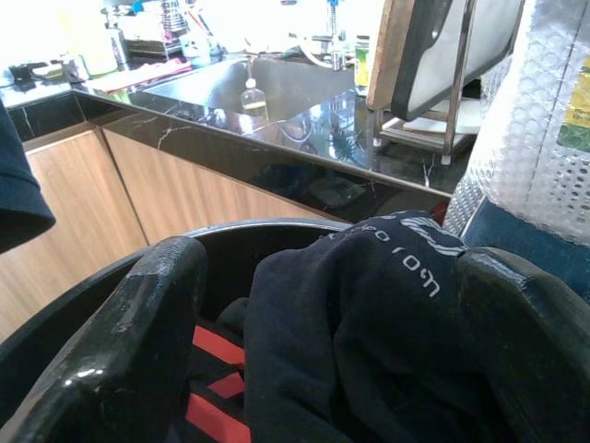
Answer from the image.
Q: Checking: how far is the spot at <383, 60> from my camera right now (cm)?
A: 45.1 centimetres
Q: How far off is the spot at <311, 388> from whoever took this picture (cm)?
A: 15.4 centimetres
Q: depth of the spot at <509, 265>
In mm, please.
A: 83 millimetres
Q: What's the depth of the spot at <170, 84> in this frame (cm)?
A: 109.1 centimetres
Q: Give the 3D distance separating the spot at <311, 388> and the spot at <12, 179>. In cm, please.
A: 21.5 centimetres
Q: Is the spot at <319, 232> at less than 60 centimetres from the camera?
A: Yes
